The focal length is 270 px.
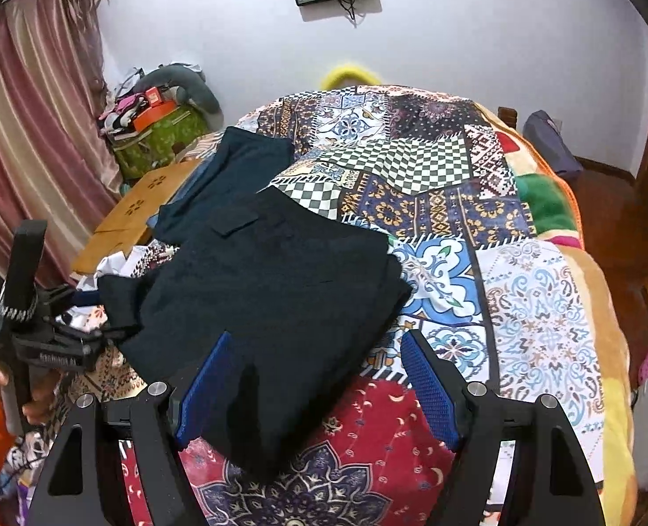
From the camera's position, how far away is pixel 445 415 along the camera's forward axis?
0.216ft

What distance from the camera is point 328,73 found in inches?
49.38

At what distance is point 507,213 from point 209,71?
180.3 centimetres

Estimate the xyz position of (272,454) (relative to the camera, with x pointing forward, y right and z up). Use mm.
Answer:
(117, -27, -102)

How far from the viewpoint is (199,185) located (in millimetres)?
539

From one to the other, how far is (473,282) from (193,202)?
0.526 metres

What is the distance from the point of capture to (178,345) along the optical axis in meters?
0.167

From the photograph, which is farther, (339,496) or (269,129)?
(269,129)

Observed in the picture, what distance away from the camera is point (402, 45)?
1.034 m

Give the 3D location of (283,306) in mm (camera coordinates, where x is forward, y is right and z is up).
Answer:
(191, -28, -31)

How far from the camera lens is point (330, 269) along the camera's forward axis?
22.3 cm

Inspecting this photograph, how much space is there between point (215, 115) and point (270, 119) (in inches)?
46.80

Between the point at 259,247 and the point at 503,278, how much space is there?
245 millimetres

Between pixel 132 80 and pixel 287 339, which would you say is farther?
pixel 132 80

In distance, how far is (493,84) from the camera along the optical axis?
1.039 m

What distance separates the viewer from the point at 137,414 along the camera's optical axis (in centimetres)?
5.7

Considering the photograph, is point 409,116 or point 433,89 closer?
point 409,116

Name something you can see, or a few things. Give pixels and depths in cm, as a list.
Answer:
- bed (543, 290): 19.8 cm
- patchwork bedspread (522, 290): 21.3 cm
- pants (270, 281): 21.2 cm
- wooden board (133, 215): 68.2 cm
